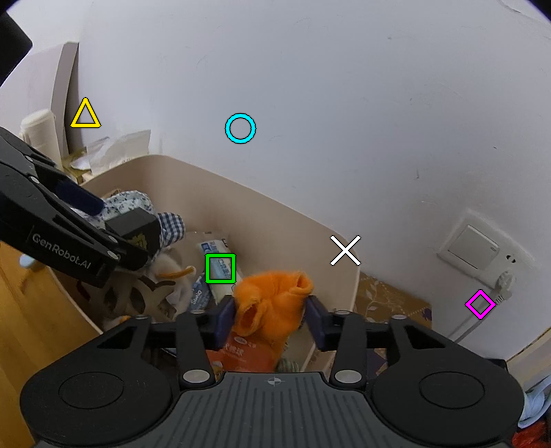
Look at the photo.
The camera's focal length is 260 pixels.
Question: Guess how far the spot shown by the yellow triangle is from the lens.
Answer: 0.409 metres

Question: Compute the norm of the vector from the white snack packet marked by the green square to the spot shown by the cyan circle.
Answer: 0.197 metres

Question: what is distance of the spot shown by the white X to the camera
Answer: 0.246 metres

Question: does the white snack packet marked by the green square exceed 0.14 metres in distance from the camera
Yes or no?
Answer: Yes

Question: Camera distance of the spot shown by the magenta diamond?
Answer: 0.334 metres

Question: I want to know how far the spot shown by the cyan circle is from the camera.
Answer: 0.330 metres

